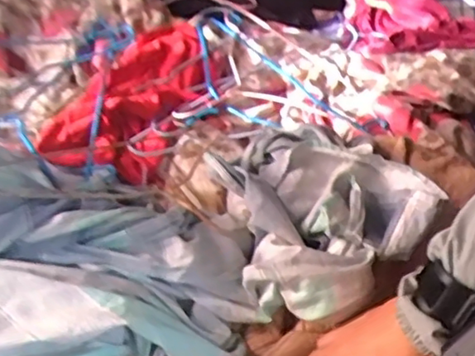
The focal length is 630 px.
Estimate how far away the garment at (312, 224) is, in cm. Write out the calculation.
Edge pixels: (229, 200), (447, 200)
Physical span: about 21.1 cm
Span in pixels = 447 - 229 = 218 px
Depth = focal length * physical span / span in pixels = 630 * 21.1 / 218 = 61.0 cm
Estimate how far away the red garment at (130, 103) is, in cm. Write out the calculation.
Edge pixels: (192, 25), (55, 164)
Physical span: about 24.8 cm
Span in pixels = sqrt((192 - 55)^2 + (164 - 25)^2) = 195 px
Depth = focal length * physical span / span in pixels = 630 * 24.8 / 195 = 80.1 cm
